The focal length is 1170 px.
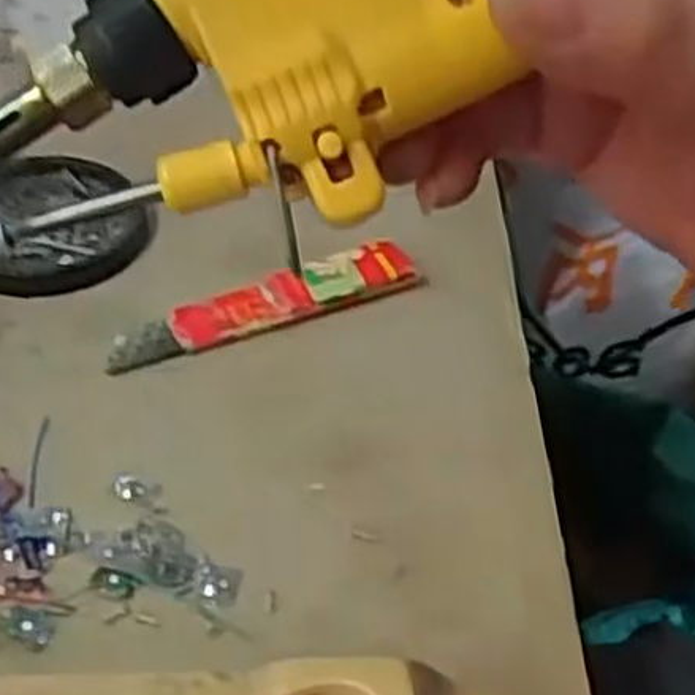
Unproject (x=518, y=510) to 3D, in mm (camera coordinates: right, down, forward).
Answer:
(50, 48, 341)

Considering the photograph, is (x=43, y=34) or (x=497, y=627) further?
(x=43, y=34)

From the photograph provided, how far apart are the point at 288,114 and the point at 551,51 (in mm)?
43

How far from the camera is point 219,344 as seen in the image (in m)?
0.386

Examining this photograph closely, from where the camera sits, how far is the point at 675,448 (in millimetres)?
805

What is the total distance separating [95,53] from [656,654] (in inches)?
11.01

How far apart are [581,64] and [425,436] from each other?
20.2 centimetres

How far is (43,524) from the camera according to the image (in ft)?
1.086

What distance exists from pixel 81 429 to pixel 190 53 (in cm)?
18.6

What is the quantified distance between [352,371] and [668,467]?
0.476 meters

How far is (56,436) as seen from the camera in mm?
358

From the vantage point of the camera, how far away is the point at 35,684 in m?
0.238

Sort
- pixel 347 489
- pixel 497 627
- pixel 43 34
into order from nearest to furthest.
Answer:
pixel 497 627 < pixel 347 489 < pixel 43 34

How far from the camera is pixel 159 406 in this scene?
370 mm

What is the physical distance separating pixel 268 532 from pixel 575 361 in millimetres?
576

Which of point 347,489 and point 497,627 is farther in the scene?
point 347,489

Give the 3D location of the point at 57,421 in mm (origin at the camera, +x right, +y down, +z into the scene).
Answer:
(-86, 23, 363)

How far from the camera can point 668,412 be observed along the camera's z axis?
0.816m

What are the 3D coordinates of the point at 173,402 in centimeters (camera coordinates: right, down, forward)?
(-5.3, 1.7, 37.0)

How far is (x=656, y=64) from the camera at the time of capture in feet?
0.616

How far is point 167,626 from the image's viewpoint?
30.7 cm

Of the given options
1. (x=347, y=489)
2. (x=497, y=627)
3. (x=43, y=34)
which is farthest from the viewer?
(x=43, y=34)
